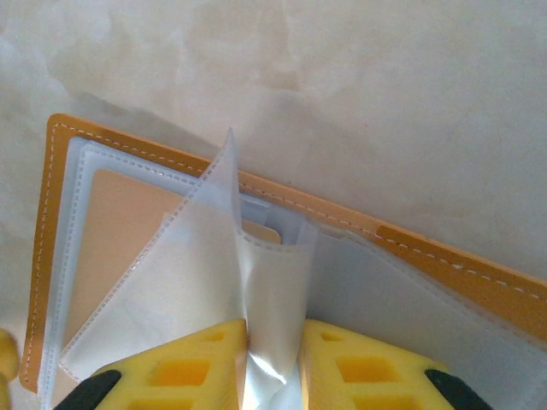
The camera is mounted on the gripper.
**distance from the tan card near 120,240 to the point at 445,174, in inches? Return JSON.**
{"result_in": 3.6}

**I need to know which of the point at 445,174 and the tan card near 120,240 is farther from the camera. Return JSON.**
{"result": "tan card near 120,240"}

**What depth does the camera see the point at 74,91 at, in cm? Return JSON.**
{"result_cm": 11.0}

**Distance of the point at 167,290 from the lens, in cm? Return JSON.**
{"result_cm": 9.4}

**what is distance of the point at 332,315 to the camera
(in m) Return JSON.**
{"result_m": 0.087}

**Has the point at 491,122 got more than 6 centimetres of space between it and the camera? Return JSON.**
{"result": true}

